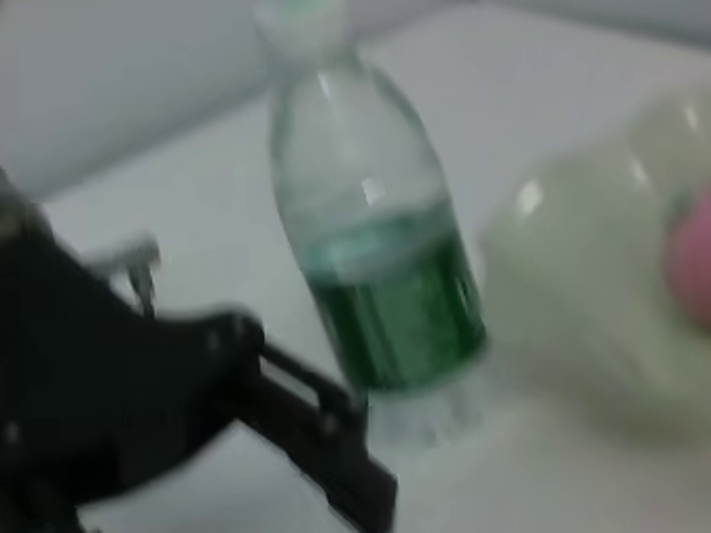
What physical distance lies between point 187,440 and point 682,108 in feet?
0.989

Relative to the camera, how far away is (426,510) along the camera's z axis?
0.454 metres

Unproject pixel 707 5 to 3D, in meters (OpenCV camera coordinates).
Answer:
(0.188, -0.140, 0.720)

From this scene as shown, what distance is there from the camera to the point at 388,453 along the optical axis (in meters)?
0.491

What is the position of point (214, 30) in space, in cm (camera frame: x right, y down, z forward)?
(-9.7, -16.2, 88.3)

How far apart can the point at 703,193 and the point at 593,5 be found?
0.357 metres

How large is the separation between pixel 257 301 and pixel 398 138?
21.2 cm

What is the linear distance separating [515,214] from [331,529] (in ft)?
0.486

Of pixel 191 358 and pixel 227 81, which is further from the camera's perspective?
pixel 227 81

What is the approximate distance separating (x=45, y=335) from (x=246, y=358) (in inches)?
2.14

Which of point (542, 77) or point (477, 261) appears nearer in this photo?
point (477, 261)

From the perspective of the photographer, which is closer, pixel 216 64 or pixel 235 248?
pixel 235 248

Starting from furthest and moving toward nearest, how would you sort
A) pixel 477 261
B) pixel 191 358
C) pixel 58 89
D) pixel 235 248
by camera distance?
pixel 58 89 → pixel 235 248 → pixel 477 261 → pixel 191 358

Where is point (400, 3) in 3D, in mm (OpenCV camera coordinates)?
(32, -187, 927)

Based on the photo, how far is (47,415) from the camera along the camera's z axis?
312 mm

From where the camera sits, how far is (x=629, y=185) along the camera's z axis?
1.773 feet

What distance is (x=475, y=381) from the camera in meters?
0.475

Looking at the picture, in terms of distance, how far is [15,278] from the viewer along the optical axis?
36.0 cm

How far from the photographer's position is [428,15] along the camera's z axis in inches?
36.53

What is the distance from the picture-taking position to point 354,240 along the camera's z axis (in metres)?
0.440

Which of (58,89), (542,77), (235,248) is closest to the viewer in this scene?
(235,248)

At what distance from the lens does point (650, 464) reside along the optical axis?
17.45 inches

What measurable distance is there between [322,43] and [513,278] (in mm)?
122
